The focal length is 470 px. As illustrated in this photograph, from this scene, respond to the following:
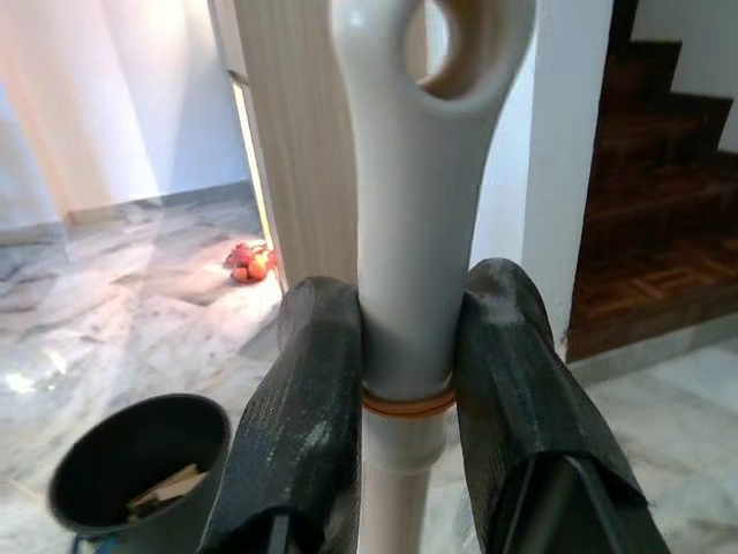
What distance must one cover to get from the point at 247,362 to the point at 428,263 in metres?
1.449

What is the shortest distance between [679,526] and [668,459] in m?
0.149

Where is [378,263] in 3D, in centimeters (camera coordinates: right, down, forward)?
(0.1, -0.2, 7.9)

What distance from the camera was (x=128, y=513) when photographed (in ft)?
2.918

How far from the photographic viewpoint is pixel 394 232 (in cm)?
7.5

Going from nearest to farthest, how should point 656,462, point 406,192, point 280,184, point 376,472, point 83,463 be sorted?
point 406,192 < point 376,472 < point 83,463 < point 656,462 < point 280,184

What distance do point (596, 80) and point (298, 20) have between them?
25.73 inches

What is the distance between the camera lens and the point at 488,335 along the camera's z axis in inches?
3.03

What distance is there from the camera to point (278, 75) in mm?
1106

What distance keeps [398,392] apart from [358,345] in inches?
0.80

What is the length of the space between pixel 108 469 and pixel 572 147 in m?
1.070

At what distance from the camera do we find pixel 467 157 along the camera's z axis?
0.069 m

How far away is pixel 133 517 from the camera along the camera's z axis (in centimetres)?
87.5

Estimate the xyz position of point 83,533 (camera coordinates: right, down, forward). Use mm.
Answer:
(-439, 391, 710)

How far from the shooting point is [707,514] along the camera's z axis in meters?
0.902

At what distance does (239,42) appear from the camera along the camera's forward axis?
1.100m

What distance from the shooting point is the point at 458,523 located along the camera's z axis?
91.7 cm

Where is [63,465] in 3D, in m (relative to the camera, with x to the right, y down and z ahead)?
(-0.521, 0.320, 0.788)

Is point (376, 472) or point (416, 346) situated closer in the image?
point (416, 346)

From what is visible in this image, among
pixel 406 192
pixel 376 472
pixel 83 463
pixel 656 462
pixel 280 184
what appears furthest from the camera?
pixel 280 184

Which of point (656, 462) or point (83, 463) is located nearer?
point (83, 463)

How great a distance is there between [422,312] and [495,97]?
36 mm
